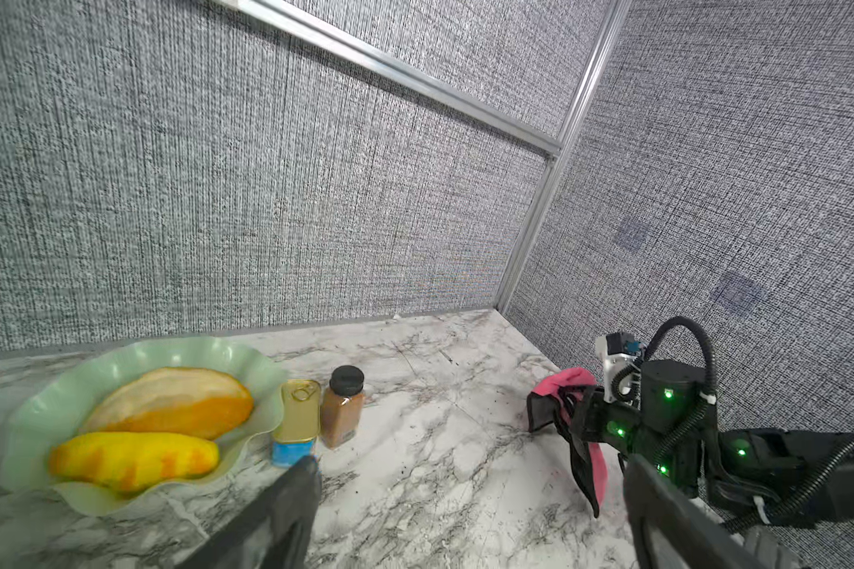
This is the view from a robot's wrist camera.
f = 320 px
Are my finger tips less than 90 cm off from the pink cloth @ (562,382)?
Yes.

Quick one: lateral offset from the jaws to the brown spice jar in centimeters?
Left: 15.9 cm.

tcp to the tin can along the approach axis, how far
Report lengths in centimeters.
Around 24.7 cm.

how far is the tin can off the gripper centerline, left or right in centimeters?
Left: 22.1 cm.

